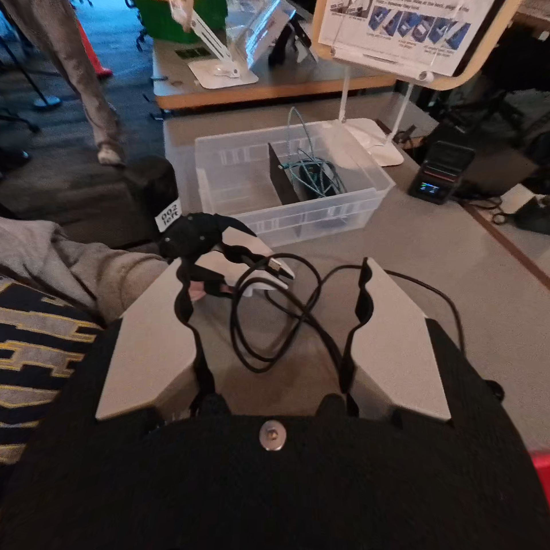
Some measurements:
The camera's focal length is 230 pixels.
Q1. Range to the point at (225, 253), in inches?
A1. 10.9 inches.

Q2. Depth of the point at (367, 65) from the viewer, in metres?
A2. 0.452 metres.

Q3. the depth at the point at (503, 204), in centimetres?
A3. 48.1 centimetres.

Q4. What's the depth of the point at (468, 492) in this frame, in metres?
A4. 0.044 metres.

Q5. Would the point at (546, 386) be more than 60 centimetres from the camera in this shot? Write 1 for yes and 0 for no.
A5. 0

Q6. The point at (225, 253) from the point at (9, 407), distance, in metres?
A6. 0.237 metres.

